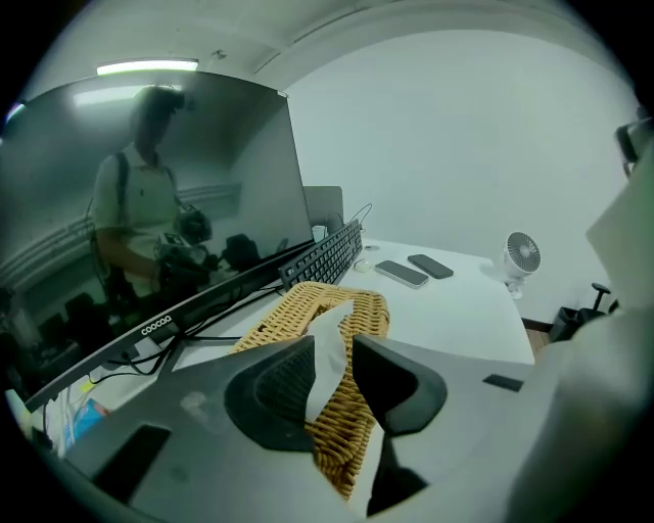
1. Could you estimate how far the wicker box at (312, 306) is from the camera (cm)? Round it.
Depth: 18 cm.
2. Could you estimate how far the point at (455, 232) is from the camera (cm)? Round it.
Depth: 50 cm.
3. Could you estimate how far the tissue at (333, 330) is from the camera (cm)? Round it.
Depth: 13 cm.
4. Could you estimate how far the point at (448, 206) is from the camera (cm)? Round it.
Depth: 49 cm.
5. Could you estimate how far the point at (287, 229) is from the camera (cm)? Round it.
Depth: 28 cm.
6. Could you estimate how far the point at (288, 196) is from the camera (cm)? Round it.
Depth: 27 cm.
